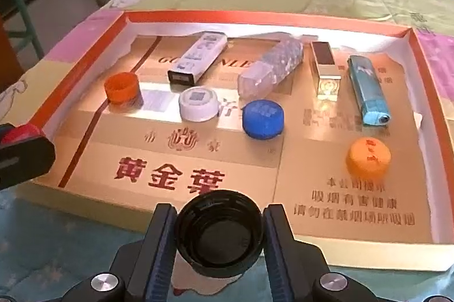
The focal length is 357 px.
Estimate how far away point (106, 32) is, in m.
0.34
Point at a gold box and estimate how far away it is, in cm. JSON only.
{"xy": [325, 71], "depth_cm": 27.4}
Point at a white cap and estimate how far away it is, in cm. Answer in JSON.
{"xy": [198, 104], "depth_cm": 25.8}
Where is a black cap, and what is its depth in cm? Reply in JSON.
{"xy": [219, 235], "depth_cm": 11.5}
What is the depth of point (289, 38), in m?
0.34
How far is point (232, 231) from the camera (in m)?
0.12
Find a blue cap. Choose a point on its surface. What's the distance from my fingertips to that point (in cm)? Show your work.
Where the fingertips would meet: pixel (225, 220), depth ≈ 12.9 cm
Blue cap: pixel (262, 118), depth ≈ 24.2 cm
Ahead = object depth - fingertip depth = 24.2 - 12.9 = 11.3 cm
Right of the fingertips ≈ 2.6 cm
Down from the fingertips ≈ -3.9 cm
Total distance = √(ahead² + right² + down²) = √(11.3² + 2.6² + (-3.9)²) = 12.2 cm
